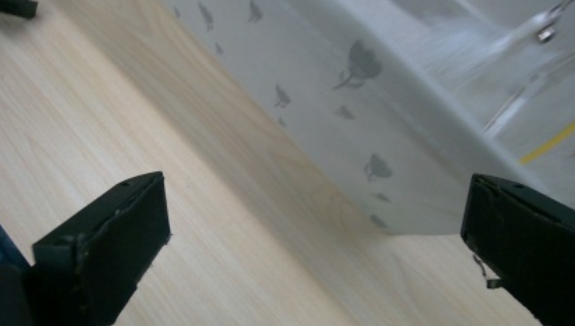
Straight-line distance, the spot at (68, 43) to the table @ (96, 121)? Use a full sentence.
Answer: distance from the spot at (68, 43) to the table @ (96, 121) is roughly 0.107 m
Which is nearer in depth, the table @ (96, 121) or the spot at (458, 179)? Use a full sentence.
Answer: Of the table @ (96, 121) and the spot at (458, 179), the camera is closer to the spot at (458, 179).
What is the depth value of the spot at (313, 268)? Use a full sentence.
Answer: The spot at (313, 268) is at a depth of 0.291 m.
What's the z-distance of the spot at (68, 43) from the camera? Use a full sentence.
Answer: Seen from the camera, the spot at (68, 43) lies at a depth of 0.344 m.
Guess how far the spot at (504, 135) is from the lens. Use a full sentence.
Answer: The camera is separated from the spot at (504, 135) by 0.308 m.
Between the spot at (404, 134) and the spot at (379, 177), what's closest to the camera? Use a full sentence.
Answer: Between the spot at (379, 177) and the spot at (404, 134), the nearer to the camera turns out to be the spot at (404, 134).
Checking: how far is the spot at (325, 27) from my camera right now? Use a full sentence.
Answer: The distance from the camera to the spot at (325, 27) is 0.145 m.
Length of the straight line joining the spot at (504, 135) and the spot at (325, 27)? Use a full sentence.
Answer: A string stretched from the spot at (504, 135) to the spot at (325, 27) would measure 0.264 m.
